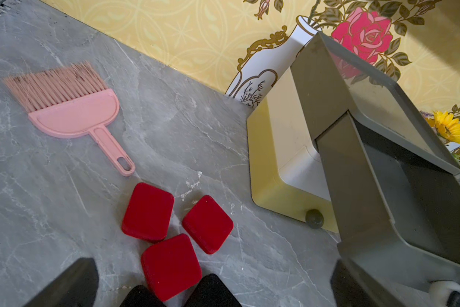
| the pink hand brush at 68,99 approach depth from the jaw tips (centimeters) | 27.4 |
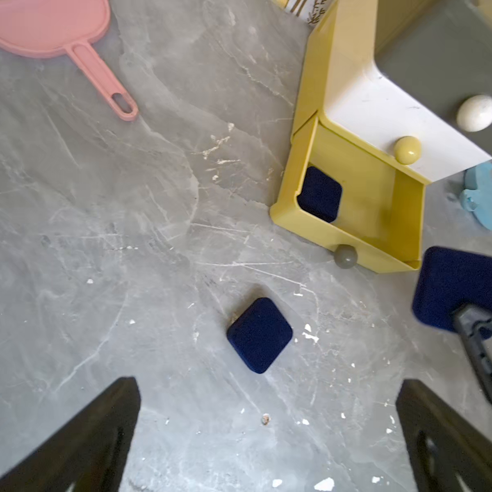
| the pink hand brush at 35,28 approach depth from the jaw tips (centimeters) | 25.6 |
